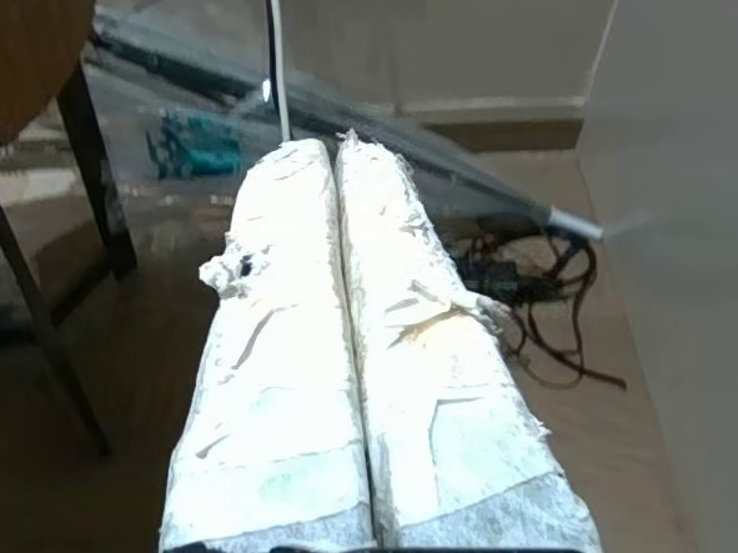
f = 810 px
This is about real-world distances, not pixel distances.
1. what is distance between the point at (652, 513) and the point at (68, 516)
Approximately 52.7 centimeters
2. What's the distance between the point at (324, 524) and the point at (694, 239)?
Approximately 70.1 centimeters
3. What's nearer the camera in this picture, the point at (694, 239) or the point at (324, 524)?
The point at (324, 524)
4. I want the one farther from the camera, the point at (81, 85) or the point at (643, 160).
The point at (643, 160)
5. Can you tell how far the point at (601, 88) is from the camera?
Approximately 89.6 centimeters
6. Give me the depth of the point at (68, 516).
Approximately 72.7 centimeters
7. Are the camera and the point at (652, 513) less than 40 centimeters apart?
No
